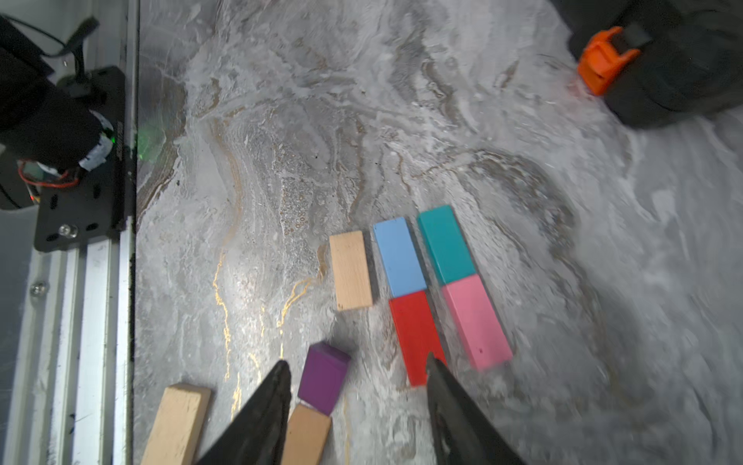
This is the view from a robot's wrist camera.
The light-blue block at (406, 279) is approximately 2.8 cm in width.
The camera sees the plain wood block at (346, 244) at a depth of 22.1 cm.
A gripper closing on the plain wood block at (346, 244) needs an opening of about 2.9 cm.
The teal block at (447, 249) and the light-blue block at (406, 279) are 4.3 cm apart.
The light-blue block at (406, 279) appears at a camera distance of 21.0 cm.
